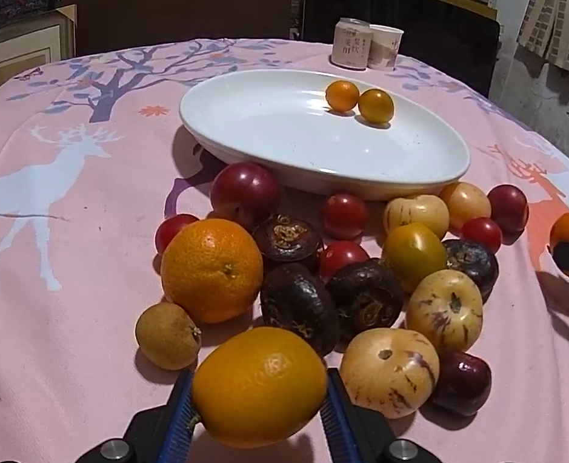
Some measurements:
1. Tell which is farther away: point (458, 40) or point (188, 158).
point (458, 40)
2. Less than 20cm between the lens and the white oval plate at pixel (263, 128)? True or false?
false
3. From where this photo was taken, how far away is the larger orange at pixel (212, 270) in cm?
15.0cm
